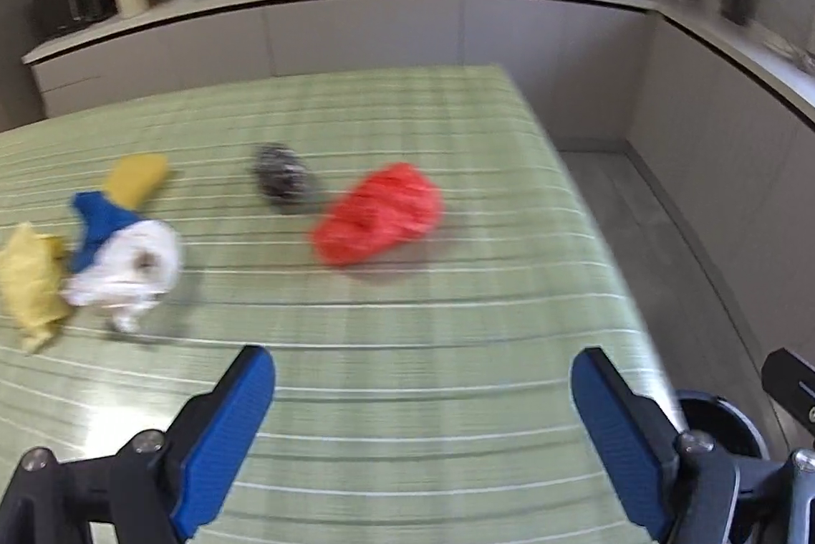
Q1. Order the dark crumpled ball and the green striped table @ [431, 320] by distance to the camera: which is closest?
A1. the green striped table

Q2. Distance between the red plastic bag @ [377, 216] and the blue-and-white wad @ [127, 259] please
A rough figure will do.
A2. 196 millimetres

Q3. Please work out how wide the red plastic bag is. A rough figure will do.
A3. 58 millimetres

